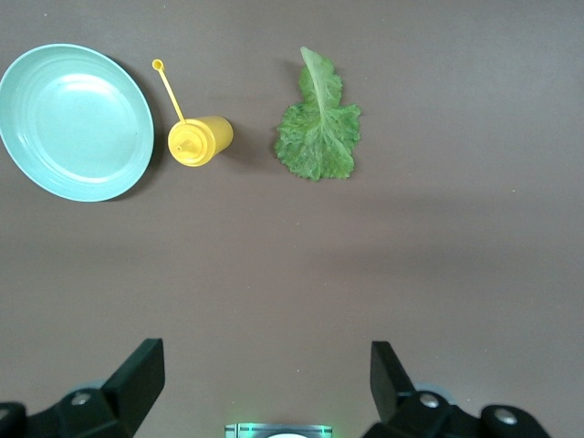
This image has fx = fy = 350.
The camera sees the point at (540, 83) at a depth of 19 inches.
The camera is separated from the point at (352, 192) by 20 inches.
As the crow flies, the point at (557, 184) to the point at (277, 166) is 16 inches.
Going straight from the point at (540, 83) to the point at (401, 182) covers 9 inches.
Relative to the camera, the point at (557, 184) sits at a depth of 20 inches.
The estimated depth of the point at (258, 133) from the camera is 19 inches.
From the lens, the point at (401, 182) is about 20 inches away.
The estimated distance from the point at (279, 263) to the point at (352, 192) is 6 inches.
